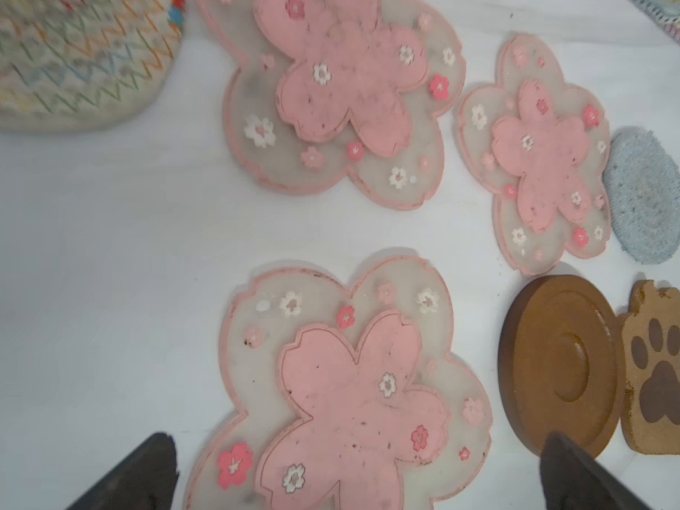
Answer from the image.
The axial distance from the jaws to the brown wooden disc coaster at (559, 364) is 117mm.
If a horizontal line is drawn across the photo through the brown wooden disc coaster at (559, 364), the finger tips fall below it.
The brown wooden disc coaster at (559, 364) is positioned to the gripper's right.
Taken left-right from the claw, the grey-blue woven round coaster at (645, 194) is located 237mm right.
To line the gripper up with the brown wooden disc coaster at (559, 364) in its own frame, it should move 128mm right and 82mm down.
